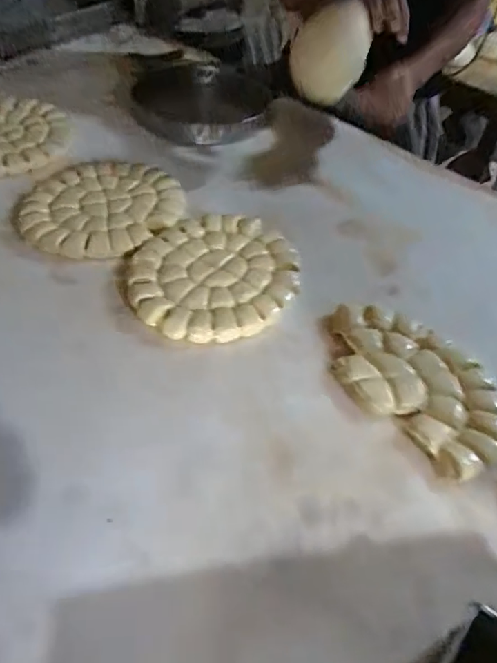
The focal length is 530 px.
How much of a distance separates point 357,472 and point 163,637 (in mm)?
267

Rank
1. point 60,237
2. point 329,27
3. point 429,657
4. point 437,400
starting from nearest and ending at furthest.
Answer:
point 429,657 → point 437,400 → point 60,237 → point 329,27

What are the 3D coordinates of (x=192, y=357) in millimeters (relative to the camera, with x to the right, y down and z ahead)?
(-76, 35, 720)

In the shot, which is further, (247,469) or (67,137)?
(67,137)

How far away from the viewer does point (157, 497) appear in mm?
591

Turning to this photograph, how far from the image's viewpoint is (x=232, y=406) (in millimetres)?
650

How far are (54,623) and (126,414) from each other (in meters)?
0.235

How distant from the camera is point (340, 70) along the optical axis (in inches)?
41.11

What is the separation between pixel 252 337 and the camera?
0.775m

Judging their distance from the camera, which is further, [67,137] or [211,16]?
[211,16]

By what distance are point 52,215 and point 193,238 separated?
0.828ft

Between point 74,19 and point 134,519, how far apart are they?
155.6 cm

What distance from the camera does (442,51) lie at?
104.6 centimetres

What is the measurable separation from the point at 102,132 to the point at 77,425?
33.39 inches

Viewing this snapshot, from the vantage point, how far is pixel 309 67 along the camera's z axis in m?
1.090

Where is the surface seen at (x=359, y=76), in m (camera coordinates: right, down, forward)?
(0.216, -0.497, 1.037)

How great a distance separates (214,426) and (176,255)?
1.076 feet

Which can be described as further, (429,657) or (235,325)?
(235,325)

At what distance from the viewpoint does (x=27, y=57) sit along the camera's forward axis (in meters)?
1.403

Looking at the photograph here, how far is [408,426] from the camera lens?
66.0cm

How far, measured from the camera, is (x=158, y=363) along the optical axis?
723 mm

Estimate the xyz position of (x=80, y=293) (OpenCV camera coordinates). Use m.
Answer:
(-0.257, -0.059, 0.813)

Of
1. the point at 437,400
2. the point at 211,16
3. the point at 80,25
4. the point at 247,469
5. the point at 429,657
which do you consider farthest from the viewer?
the point at 211,16
